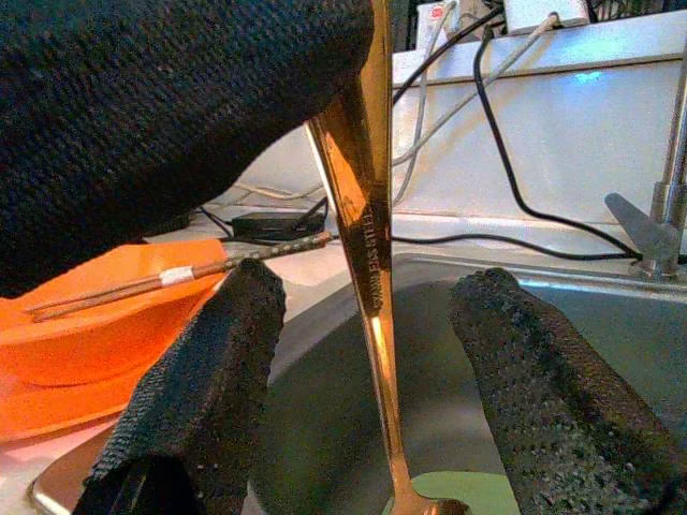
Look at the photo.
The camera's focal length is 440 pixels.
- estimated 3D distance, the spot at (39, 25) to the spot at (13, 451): 25.2 cm
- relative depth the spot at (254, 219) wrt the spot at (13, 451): 43.2 cm
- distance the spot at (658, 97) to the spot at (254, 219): 51.0 cm
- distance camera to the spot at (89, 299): 30.0 cm
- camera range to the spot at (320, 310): 38.2 cm
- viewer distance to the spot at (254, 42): 5.2 cm
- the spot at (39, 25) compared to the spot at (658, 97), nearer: the spot at (39, 25)
